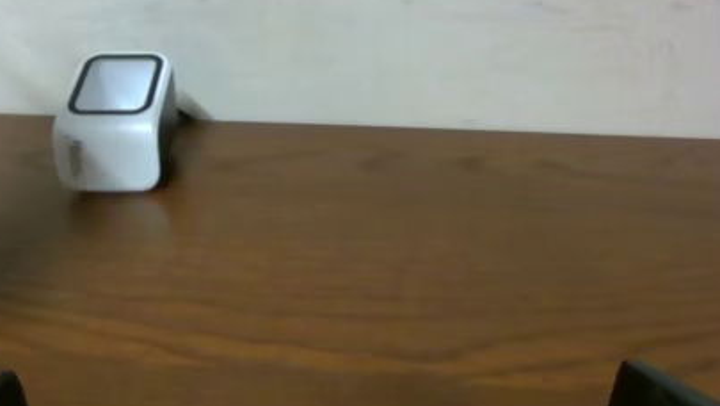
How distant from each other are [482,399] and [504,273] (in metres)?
0.11

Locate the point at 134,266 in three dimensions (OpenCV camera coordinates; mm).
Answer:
(-156, 44, 384)

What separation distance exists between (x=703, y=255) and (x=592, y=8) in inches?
9.62

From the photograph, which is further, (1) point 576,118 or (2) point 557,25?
(1) point 576,118

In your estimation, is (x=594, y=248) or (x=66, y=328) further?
(x=594, y=248)

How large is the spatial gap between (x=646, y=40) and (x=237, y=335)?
0.46 metres

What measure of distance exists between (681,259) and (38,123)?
23.63 inches

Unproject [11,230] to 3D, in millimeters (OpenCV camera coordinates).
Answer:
(-265, 21, 415)

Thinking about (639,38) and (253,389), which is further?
(639,38)

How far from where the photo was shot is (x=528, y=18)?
21.47 inches

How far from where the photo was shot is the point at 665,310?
36.8 cm

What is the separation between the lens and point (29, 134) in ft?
1.84

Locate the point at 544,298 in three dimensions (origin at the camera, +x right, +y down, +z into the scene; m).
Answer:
(0.115, 0.060, 0.373)

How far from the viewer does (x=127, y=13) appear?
1.796 ft

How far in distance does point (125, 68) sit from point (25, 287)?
220mm

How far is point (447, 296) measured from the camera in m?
0.37

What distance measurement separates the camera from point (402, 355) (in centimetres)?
32.5

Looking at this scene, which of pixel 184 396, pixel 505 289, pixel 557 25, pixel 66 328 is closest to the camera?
pixel 184 396

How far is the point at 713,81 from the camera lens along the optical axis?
57.0 cm

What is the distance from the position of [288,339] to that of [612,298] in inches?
8.07

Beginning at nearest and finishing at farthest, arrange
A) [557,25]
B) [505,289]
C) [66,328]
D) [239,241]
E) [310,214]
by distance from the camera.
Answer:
1. [66,328]
2. [505,289]
3. [239,241]
4. [310,214]
5. [557,25]

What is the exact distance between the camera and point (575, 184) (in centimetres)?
50.8

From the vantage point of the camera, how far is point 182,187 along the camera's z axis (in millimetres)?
480
